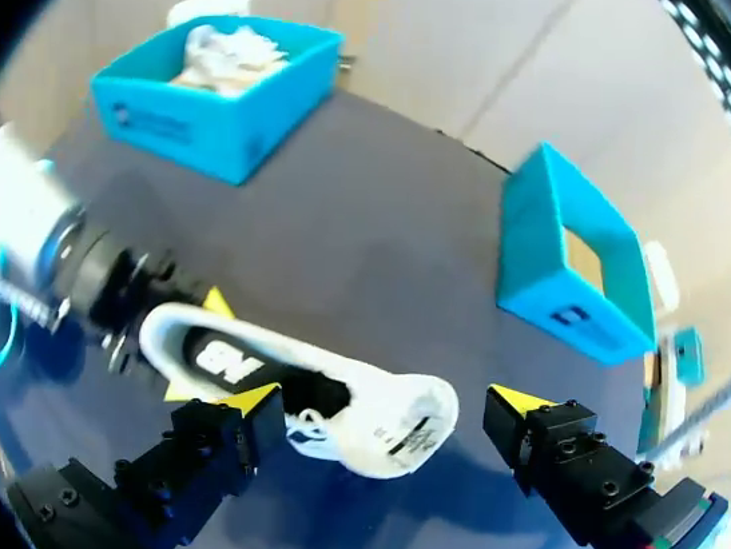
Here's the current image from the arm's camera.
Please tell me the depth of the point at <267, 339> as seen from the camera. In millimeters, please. 210 millimetres
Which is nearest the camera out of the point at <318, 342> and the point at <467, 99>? the point at <318, 342>
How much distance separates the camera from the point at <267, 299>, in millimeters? 306 millimetres
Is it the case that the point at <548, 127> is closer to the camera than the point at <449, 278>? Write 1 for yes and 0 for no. 0
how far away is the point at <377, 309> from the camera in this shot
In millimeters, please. 339 millimetres
